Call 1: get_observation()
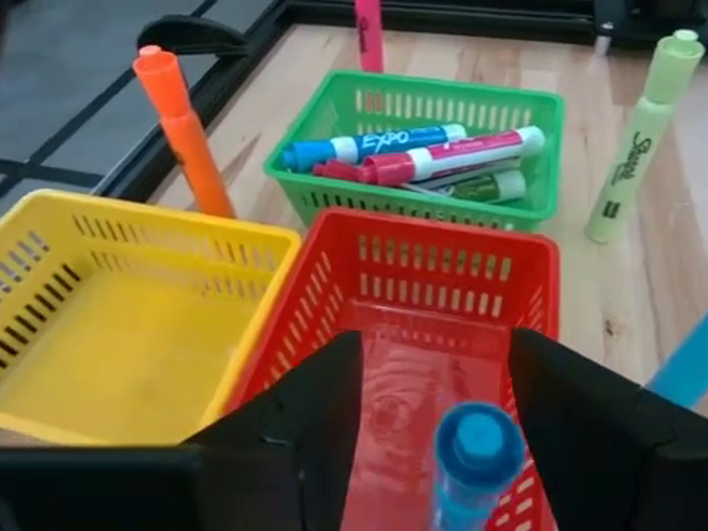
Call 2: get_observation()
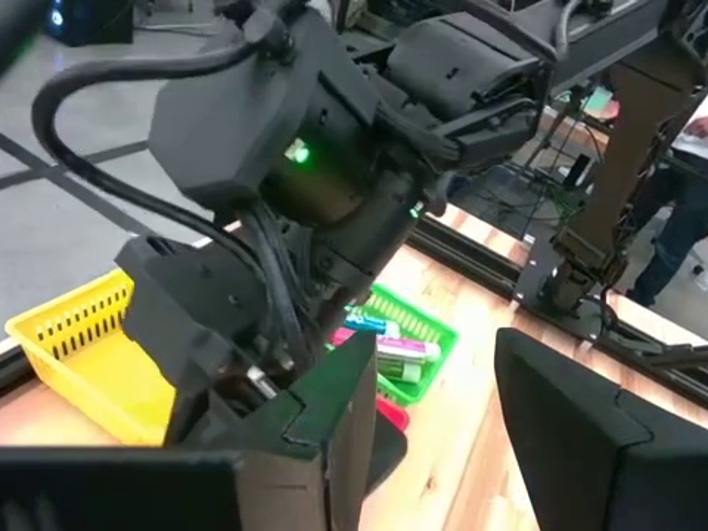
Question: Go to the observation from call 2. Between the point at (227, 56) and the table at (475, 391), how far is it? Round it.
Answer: around 42 centimeters

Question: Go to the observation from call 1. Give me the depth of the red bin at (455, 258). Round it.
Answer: around 23 centimeters

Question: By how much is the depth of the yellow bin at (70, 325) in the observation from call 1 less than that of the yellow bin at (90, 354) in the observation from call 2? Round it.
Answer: 13 centimeters

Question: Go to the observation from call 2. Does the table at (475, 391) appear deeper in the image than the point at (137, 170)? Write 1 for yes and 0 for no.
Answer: 0

